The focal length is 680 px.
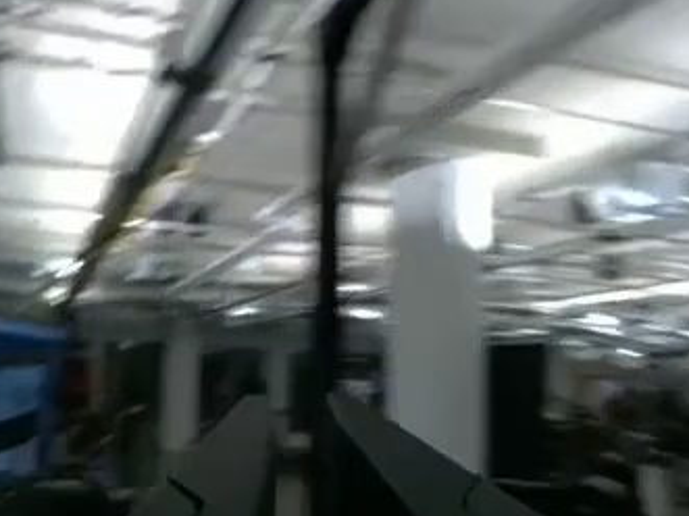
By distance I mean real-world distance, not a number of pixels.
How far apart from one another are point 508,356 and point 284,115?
2048 mm

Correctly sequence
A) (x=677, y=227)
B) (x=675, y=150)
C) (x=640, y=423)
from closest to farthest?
(x=675, y=150) → (x=677, y=227) → (x=640, y=423)

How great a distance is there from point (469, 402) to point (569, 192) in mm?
1590

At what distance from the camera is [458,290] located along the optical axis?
13.717 feet

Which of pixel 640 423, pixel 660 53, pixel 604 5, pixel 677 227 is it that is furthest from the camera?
pixel 640 423

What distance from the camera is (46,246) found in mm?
4791

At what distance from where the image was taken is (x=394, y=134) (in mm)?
3964

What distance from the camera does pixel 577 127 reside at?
404.6 centimetres

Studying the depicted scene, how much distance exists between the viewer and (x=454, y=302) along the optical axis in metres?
4.17

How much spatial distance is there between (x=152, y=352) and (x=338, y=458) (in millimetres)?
5147

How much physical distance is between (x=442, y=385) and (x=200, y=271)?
2129 mm

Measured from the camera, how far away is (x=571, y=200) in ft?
15.65

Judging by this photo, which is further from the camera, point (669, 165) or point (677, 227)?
point (677, 227)

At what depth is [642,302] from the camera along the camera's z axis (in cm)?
567.3

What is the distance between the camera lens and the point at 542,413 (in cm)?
436.1

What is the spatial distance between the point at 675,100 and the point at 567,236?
1489 mm

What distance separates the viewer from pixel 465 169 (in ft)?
14.21

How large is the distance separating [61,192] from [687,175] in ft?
12.67

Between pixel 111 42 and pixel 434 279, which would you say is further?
pixel 434 279

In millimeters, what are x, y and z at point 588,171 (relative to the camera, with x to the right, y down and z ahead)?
(1462, -518, 4447)

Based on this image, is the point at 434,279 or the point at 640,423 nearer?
the point at 434,279

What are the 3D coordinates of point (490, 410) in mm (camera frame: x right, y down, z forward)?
(877, 948, 4283)

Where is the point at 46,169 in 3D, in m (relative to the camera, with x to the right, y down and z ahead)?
(-1.814, -0.545, 3.933)
